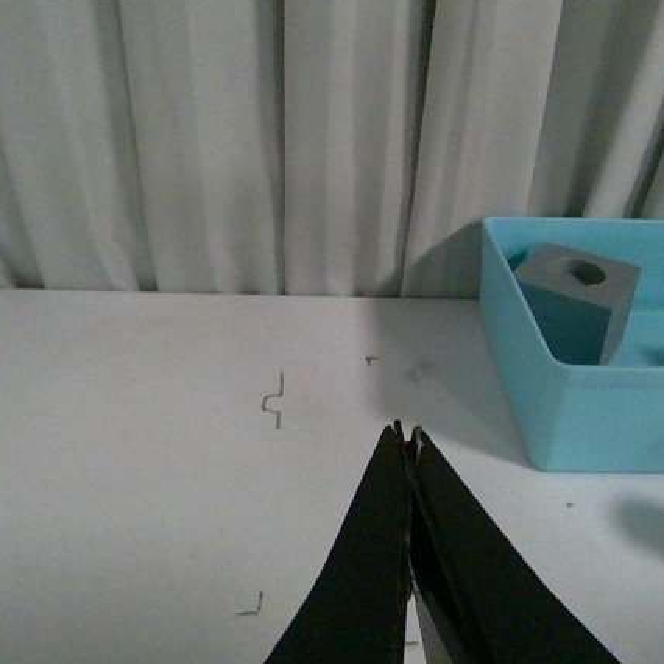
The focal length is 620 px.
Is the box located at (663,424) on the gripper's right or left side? The answer is right.
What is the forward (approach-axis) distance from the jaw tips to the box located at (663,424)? 24.6 centimeters more.
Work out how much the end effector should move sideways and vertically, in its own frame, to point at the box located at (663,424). Move 21.6 centimeters right and 21.5 centimeters down.
